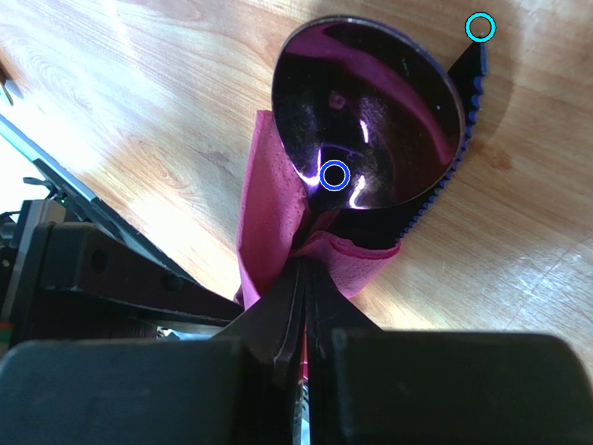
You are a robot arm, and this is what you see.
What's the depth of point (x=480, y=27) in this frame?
Estimated at 6.2 cm.
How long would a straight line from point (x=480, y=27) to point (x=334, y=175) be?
4.4 cm or so.
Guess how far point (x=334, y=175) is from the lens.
That's 9.6 cm.
